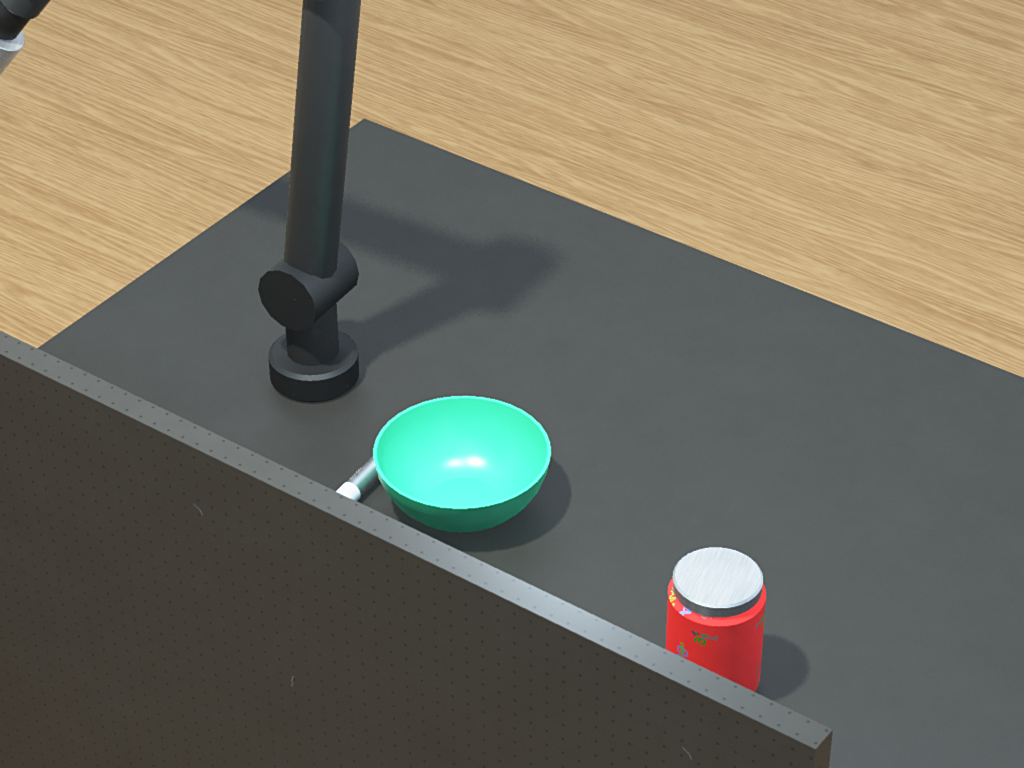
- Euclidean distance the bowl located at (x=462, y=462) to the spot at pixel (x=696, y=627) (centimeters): 40
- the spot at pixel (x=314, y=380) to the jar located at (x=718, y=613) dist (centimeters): 59
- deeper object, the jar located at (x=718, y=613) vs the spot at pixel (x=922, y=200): spot at pixel (x=922, y=200)
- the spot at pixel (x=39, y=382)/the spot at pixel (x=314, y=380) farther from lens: spot at pixel (x=314, y=380)
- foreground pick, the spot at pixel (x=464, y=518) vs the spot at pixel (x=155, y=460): spot at pixel (x=155, y=460)
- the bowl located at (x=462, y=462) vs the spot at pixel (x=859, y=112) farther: spot at pixel (x=859, y=112)
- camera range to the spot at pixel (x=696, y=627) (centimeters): 230
